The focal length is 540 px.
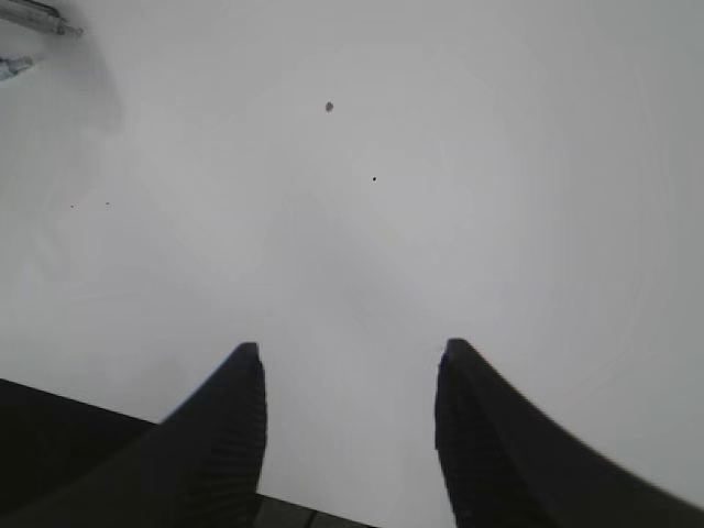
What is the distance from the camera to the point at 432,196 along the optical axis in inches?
14.70

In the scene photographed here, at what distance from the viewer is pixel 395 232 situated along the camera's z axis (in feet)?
1.21

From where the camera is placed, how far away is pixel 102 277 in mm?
352

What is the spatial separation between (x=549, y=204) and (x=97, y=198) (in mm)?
305

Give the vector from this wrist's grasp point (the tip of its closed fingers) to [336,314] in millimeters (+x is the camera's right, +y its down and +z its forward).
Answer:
(-11, 23, 243)

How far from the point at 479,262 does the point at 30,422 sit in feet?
1.02

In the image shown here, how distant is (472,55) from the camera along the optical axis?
38.1 centimetres

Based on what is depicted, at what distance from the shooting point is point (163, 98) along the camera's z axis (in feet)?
1.18

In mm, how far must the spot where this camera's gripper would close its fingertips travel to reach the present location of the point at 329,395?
252

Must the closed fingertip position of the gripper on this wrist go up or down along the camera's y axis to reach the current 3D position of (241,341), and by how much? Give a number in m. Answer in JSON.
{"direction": "down", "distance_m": 0.040}

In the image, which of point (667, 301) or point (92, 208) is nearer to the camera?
point (92, 208)

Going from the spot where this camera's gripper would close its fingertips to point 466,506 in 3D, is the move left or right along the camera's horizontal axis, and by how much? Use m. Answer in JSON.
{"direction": "right", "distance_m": 0.021}

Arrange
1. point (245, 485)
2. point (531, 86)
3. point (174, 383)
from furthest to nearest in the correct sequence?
point (531, 86) > point (174, 383) > point (245, 485)

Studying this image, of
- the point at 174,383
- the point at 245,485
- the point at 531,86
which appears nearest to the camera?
the point at 245,485

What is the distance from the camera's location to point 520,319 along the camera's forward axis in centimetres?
37.4

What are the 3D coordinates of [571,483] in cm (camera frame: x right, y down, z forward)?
(2.7, 3.0, 6.7)

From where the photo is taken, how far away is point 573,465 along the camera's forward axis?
7.2cm

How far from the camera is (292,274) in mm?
363

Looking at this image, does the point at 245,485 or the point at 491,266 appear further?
the point at 491,266

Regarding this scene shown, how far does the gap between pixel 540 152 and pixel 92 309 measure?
31.9 centimetres

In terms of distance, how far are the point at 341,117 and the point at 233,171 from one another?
82 millimetres

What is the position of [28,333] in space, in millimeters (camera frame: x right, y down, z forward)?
(-207, 58, 346)

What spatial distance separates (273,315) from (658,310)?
268mm

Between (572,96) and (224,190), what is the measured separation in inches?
9.92

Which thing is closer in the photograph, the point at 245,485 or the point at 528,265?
the point at 245,485

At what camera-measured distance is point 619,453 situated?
0.38 m

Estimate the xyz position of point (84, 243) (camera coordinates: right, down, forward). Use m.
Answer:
(-0.175, 0.000, 0.352)
